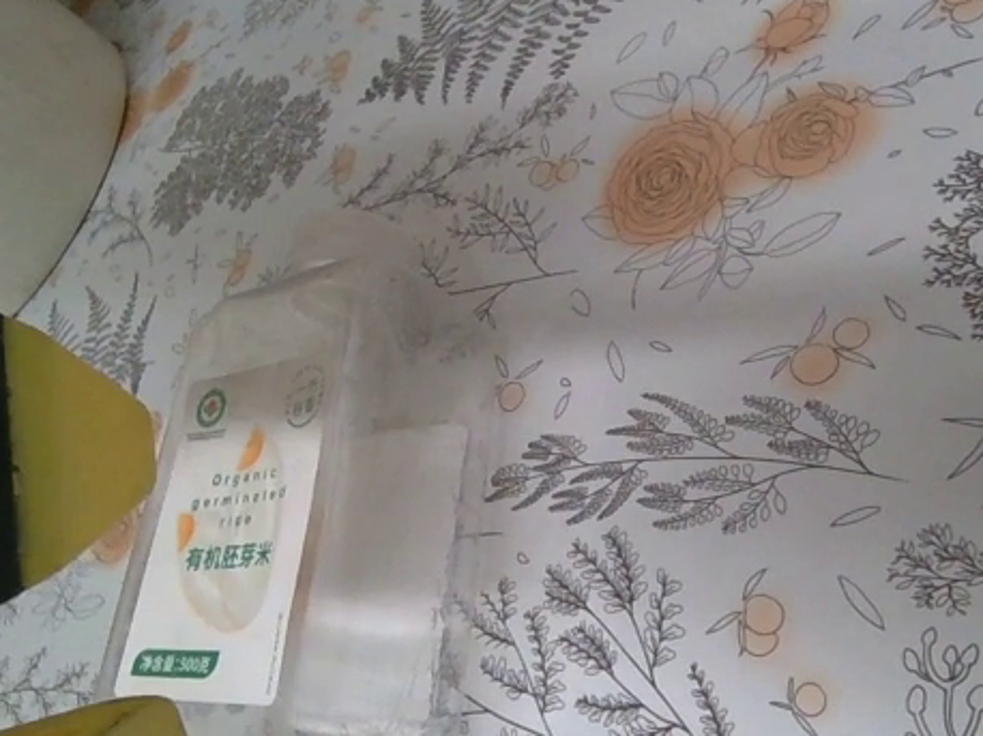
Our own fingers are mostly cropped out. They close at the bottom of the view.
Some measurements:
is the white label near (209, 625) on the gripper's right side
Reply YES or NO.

NO

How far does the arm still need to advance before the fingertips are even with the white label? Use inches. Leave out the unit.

3.6

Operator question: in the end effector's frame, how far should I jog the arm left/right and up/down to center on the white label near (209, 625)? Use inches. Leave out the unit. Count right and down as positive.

-3.7, 2.4

